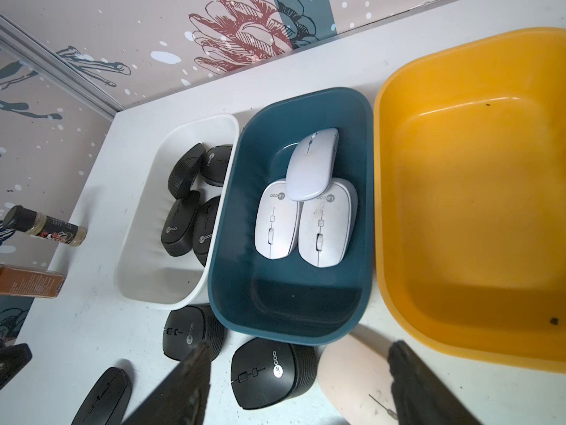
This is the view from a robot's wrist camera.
With the dark teal tub at (285, 332) as the reference, the yellow tub at (499, 211) lies to the right in the picture.
The dark teal tub at (285, 332) is the target; the vertical direction the yellow tub at (499, 211) needs to travel in the image is down.
